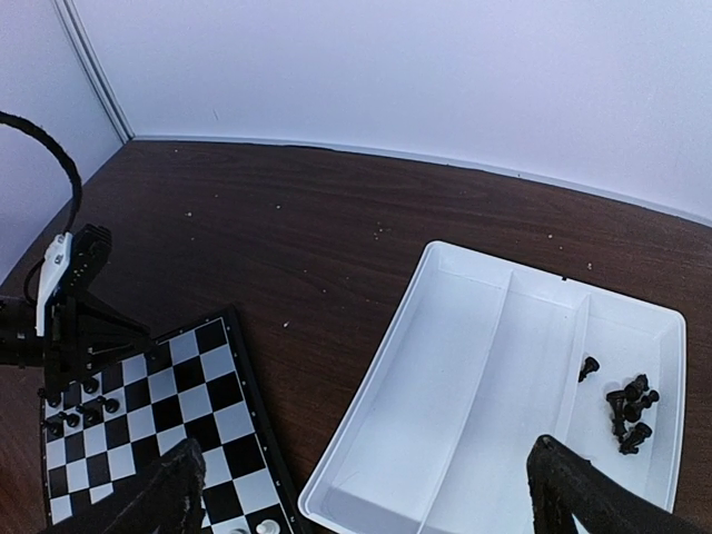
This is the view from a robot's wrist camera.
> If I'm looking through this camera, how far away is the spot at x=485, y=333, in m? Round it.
0.34 meters
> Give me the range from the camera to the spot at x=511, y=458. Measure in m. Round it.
0.26 meters
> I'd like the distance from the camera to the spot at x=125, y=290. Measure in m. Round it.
0.42 meters
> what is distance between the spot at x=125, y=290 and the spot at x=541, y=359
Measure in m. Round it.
0.49 meters
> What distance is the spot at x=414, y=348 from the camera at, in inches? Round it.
13 inches
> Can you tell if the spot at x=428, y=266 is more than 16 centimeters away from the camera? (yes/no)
yes
